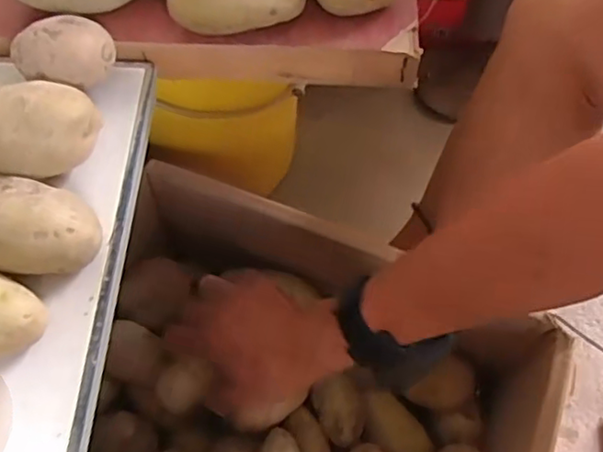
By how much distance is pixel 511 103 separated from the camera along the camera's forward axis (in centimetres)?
47.6

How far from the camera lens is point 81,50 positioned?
0.380m

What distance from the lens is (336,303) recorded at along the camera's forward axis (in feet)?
1.487

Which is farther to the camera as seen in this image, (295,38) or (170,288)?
(170,288)

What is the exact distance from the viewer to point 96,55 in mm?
389

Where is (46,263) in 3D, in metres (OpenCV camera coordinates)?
(-0.137, 0.020, 0.339)

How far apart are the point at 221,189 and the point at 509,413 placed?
1.075 ft

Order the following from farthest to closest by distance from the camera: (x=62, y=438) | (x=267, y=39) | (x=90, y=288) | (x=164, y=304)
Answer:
(x=164, y=304) > (x=267, y=39) > (x=90, y=288) > (x=62, y=438)

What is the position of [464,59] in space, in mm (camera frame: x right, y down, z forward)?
(234, -240, 889)

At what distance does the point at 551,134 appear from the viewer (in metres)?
0.469

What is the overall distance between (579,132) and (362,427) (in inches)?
13.00

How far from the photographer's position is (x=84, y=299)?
1.171 feet

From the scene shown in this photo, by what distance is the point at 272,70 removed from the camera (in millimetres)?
444

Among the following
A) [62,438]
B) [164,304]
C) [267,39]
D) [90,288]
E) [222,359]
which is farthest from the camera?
[164,304]

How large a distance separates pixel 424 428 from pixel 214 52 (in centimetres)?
40.9

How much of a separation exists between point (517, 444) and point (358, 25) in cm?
36.6

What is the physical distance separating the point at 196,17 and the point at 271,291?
22.4 cm

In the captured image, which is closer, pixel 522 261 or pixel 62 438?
pixel 62 438

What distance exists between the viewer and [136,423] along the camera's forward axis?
584mm

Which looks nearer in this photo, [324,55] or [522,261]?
[522,261]

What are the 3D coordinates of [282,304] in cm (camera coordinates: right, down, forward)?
(-1.5, 6.2, 50.1)

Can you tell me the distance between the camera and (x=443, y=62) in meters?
1.010

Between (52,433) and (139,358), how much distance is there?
0.266m
